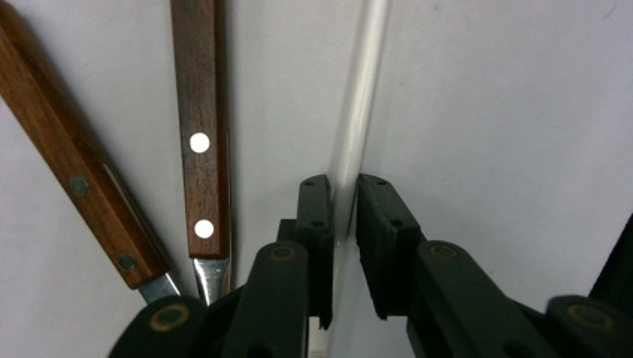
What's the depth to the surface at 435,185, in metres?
0.108

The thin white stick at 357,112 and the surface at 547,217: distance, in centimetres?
7.4

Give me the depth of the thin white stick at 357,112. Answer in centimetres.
10.6

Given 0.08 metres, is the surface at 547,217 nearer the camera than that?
nope

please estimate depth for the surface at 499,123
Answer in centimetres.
10.6

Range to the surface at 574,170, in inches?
4.2

